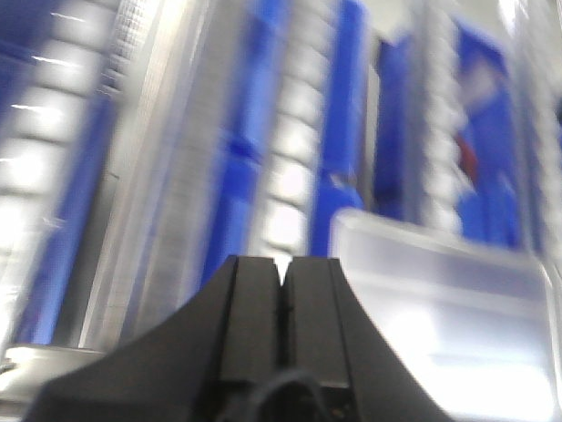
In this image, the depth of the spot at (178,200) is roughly 29.6 cm.
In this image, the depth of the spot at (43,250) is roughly 26.5 cm.
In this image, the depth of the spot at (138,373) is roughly 6.7 cm.
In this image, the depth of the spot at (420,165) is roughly 41.9 cm.
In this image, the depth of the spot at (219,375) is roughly 7.7 cm.
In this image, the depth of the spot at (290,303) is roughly 9.8 cm.
